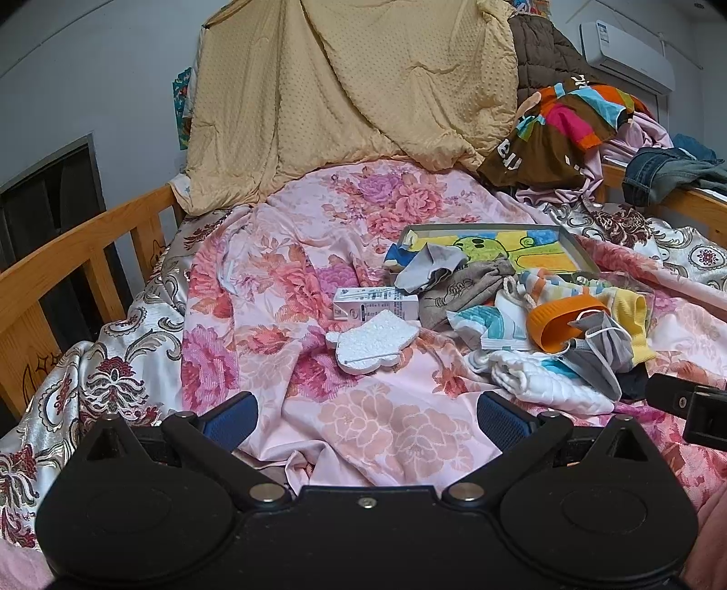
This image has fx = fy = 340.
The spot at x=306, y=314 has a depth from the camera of 427 mm.
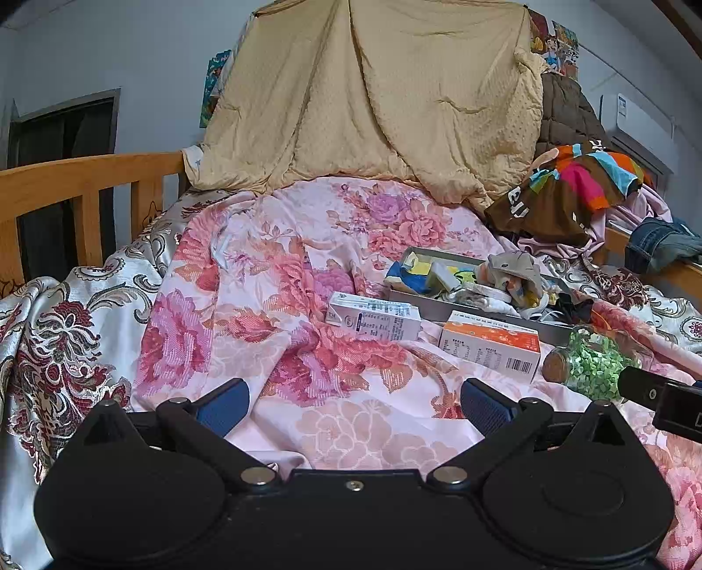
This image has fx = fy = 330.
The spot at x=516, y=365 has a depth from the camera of 363 mm.
